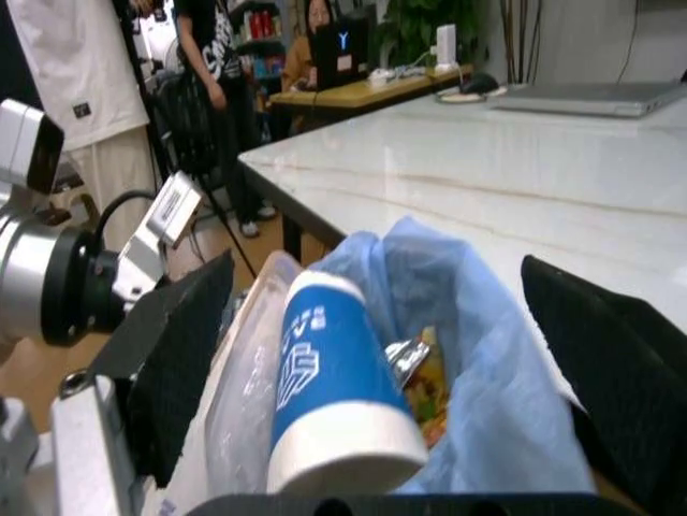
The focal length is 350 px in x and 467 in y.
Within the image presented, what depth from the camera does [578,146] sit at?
1.674ft

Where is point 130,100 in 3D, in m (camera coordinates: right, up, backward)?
(-0.715, 0.408, -1.184)

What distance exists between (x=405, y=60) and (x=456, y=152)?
7.863 feet

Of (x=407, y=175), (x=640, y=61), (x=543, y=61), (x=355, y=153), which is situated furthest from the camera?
(x=543, y=61)

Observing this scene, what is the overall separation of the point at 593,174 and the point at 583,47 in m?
2.332

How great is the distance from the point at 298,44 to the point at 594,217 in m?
2.608

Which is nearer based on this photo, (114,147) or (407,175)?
(407,175)

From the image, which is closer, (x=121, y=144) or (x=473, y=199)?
(x=473, y=199)

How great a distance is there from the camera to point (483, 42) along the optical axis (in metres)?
2.764

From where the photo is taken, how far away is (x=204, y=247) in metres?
2.546

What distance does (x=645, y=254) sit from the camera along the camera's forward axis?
288 mm

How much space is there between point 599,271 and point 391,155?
40.6 cm

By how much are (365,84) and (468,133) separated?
1.304 m

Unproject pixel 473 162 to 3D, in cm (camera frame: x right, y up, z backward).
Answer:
(20.8, 11.2, -53.3)

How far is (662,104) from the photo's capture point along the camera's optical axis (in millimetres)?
586

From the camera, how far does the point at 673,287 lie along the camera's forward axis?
252 mm

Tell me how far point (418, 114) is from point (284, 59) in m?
2.378

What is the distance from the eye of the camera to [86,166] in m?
1.174

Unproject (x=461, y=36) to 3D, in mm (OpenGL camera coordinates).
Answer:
(928, 1273, -2628)

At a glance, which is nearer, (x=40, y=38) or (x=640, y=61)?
(x=40, y=38)

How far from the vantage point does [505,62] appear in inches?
104.25

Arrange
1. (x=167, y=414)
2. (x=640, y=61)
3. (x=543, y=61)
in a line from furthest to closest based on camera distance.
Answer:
(x=543, y=61), (x=640, y=61), (x=167, y=414)

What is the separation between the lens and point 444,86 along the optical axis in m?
1.722
